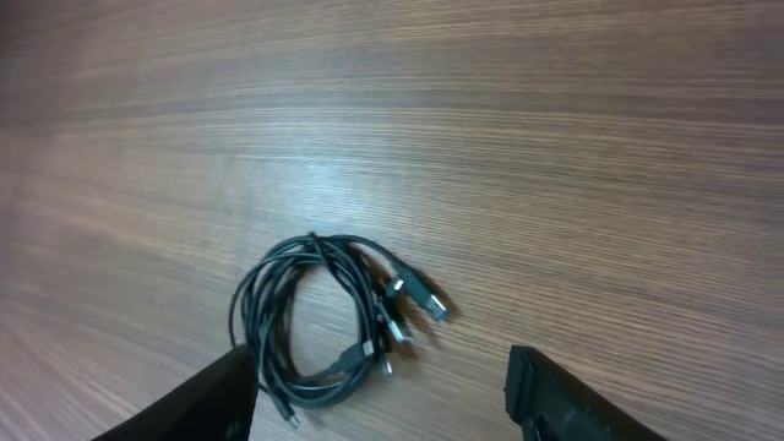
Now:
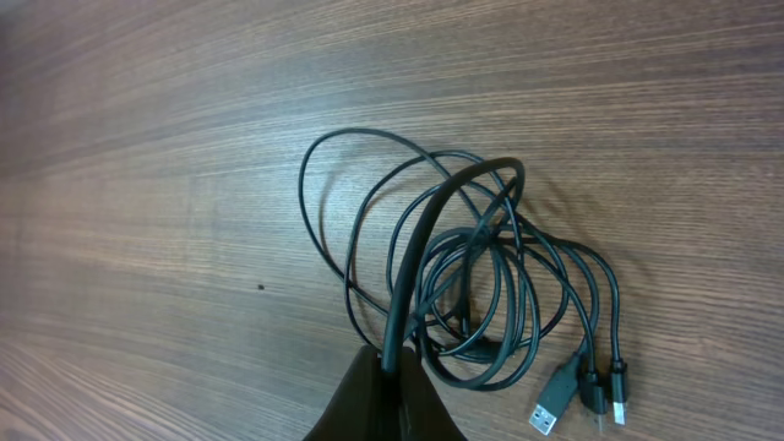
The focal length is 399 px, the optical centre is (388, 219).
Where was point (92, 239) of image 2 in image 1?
[100, 208]
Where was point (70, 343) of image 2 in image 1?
[56, 319]
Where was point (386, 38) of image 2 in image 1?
[477, 40]
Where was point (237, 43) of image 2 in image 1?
[300, 22]
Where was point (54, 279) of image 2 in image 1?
[49, 246]
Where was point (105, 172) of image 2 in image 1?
[127, 138]
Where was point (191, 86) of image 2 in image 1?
[241, 60]
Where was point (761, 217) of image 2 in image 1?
out of view
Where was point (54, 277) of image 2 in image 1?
[49, 243]
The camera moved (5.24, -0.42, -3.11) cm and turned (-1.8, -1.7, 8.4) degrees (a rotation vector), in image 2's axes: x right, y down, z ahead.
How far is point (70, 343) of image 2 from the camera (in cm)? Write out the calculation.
Same point in image 1: (56, 319)
Lens distortion: small
Corrected for the turn = (56, 319) rotated by (1.8, 1.7, -8.4) degrees = (95, 349)
Parallax in x = 95 - 70 = 25 px
Pixels from centre = 95 - 388 = -293 px
Depth = (focal length * move right - pixels from centre * move ahead) / parallax = (399 * 5.24 - (-293) * (-3.11)) / 25 = (2090.76 - 911.23) / 25 = 1179.53 / 25 = 47.2 cm
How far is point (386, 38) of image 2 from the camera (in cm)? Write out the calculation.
Same point in image 1: (477, 40)
Lens distortion: small
Corrected for the turn = (477, 40) rotated by (1.8, 1.7, -8.4) degrees = (462, 11)
Parallax in x = 462 - 386 = 76 px
Pixels from centre = 462 - 388 = 74 px
Depth = (focal length * move right - pixels from centre * move ahead) / parallax = (399 * 5.24 - 74 * (-3.11)) / 76 = (2090.76 - (-230.14)) / 76 = 2320.9 / 76 = 30.5 cm
